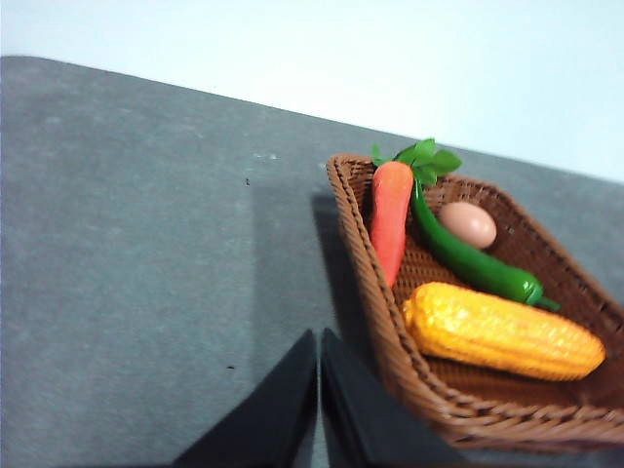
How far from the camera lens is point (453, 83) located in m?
0.723

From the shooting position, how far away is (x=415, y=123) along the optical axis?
0.759 meters

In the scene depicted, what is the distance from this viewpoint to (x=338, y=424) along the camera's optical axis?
9.1cm

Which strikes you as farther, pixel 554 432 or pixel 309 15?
pixel 309 15

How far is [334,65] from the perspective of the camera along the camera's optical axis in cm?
68.4

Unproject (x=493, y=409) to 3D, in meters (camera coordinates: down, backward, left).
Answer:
(0.079, -0.201, -0.079)

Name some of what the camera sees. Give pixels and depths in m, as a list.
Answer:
- dark-brown wicker basket (458,395): 0.202 m
- green pepper (473,264): 0.375 m
- egg (468,224): 0.420 m
- carrot (390,219): 0.368 m
- corn (502,332): 0.278 m

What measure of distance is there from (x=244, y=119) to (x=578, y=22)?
1.767 feet

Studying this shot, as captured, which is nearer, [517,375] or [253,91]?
[517,375]

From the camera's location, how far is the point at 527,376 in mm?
310

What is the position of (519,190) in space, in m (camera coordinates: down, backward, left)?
(-0.067, -0.675, -0.303)

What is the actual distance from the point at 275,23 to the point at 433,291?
0.508 meters

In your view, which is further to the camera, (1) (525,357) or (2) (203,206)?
(2) (203,206)

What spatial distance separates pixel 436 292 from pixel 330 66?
1.648 feet

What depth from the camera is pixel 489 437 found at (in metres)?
0.200

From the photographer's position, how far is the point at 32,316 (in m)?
0.259

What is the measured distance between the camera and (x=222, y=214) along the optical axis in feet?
1.330

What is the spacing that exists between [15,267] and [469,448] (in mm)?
303
